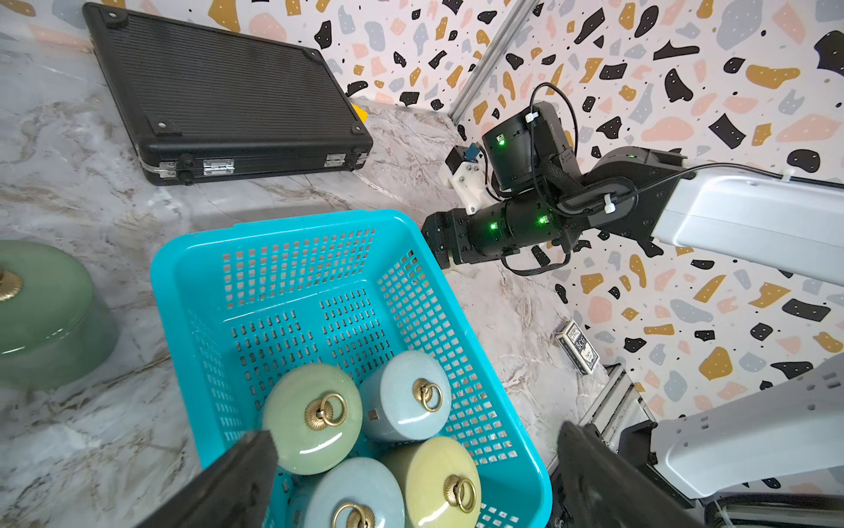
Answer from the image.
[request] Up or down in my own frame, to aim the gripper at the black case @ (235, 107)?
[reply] up
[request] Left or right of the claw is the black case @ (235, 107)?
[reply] left
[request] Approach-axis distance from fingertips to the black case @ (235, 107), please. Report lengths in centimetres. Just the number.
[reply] 35.5
